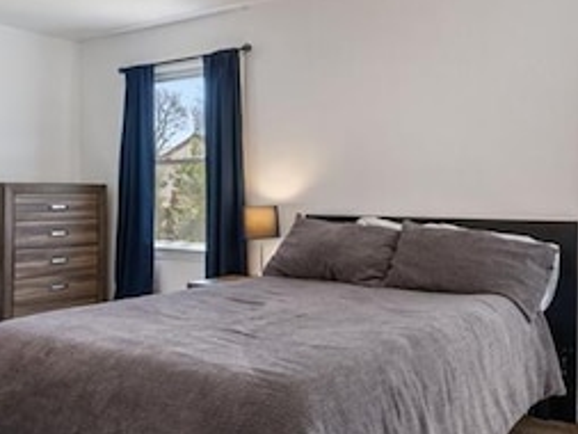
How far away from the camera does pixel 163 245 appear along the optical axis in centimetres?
530

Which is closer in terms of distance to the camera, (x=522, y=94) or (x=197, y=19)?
(x=522, y=94)

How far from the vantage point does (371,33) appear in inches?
155

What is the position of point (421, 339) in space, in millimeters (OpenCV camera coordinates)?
(449, 402, 2114)

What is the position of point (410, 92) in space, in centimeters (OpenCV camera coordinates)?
(75, -76, 377)

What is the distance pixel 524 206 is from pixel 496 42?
93cm

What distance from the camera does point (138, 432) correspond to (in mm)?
1785

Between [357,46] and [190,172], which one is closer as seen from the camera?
[357,46]

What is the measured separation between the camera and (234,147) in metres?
4.60

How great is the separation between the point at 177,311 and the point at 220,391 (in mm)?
896

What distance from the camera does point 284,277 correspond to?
139 inches

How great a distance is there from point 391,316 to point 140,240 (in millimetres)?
3257

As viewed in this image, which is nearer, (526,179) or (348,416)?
(348,416)

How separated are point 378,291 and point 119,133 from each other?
3307 millimetres

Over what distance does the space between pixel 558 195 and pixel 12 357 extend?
101 inches

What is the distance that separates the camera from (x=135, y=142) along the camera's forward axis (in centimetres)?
527

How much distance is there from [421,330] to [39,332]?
4.16 ft

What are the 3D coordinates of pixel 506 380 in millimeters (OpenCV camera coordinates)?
(875, 648, 2509)

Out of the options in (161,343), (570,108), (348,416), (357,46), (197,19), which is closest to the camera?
(348,416)

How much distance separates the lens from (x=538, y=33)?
326 centimetres

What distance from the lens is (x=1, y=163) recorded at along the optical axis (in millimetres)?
5370

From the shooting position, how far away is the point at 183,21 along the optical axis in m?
5.04

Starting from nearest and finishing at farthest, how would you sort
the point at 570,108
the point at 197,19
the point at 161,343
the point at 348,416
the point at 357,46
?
the point at 348,416, the point at 161,343, the point at 570,108, the point at 357,46, the point at 197,19
